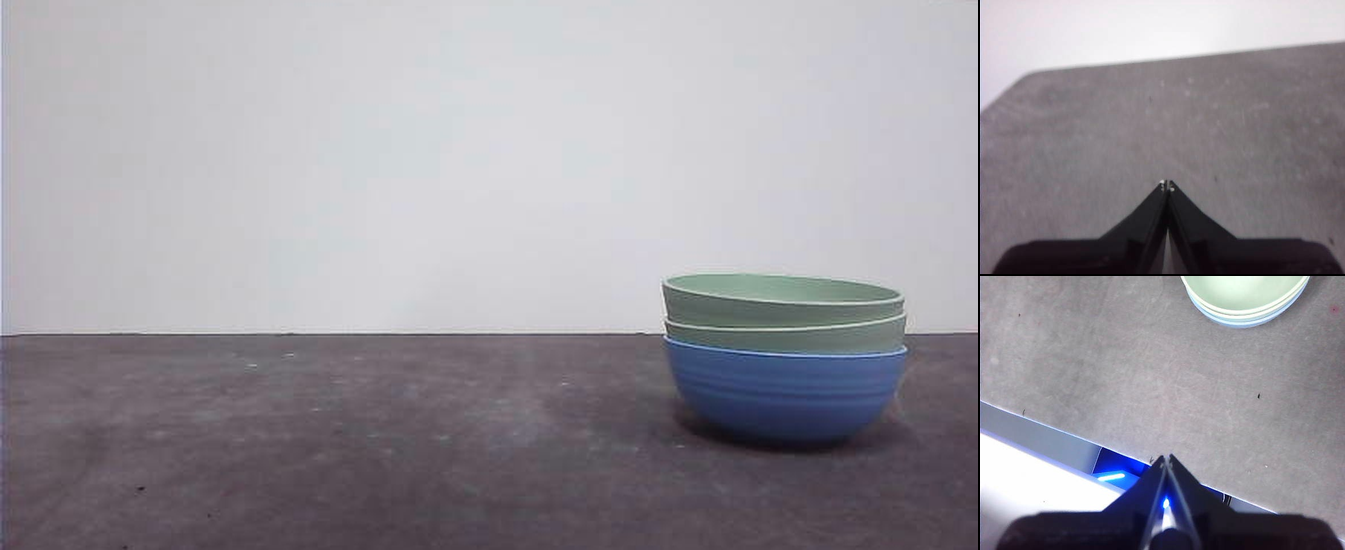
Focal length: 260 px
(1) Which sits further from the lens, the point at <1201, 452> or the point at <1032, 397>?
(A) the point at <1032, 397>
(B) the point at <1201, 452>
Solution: A
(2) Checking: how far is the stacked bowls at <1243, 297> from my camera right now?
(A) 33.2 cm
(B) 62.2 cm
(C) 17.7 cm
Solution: A
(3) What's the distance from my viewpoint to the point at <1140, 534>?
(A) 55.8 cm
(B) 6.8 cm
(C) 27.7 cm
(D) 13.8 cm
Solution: B
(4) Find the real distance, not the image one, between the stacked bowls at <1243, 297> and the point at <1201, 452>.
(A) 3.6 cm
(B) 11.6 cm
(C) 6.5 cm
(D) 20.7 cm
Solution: D
